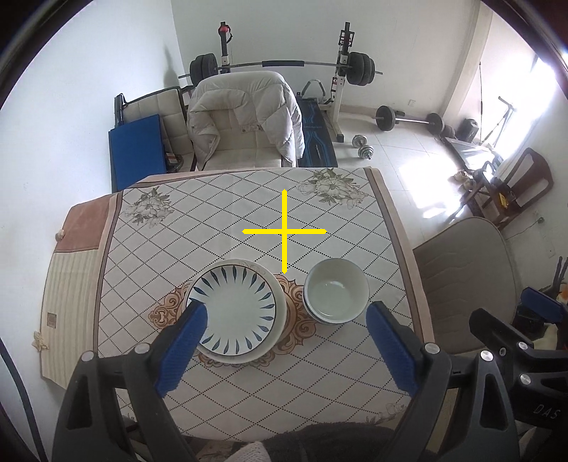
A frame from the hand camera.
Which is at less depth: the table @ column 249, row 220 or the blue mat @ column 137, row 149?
The table is closest.
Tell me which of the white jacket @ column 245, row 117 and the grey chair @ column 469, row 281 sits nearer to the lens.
The grey chair is in front.
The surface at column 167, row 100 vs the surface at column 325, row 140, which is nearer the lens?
Should be the surface at column 167, row 100.
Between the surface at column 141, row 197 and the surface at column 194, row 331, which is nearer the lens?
The surface at column 194, row 331 is the nearer one.
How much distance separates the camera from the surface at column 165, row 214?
The surface at column 165, row 214 sits about 0.542 m away.
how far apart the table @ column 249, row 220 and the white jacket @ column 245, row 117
Straight line: 0.698 m.
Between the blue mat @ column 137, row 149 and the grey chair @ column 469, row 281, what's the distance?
Just about 1.481 m.
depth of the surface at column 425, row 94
I'd say 1.752 m.
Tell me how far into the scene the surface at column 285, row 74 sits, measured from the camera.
The camera is 1.627 m from the surface at column 285, row 74.
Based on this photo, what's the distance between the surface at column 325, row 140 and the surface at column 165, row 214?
Roughly 1.406 m in a straight line.
